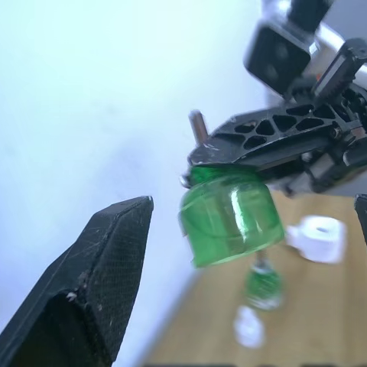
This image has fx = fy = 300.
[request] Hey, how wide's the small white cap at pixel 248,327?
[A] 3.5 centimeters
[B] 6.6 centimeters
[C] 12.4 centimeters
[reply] A
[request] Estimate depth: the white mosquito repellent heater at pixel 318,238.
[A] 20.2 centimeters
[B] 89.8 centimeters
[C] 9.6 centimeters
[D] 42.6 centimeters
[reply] D
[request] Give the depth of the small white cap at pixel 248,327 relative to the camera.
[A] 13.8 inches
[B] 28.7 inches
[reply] A
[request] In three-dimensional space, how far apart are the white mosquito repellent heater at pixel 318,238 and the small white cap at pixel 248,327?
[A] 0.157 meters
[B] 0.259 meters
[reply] A
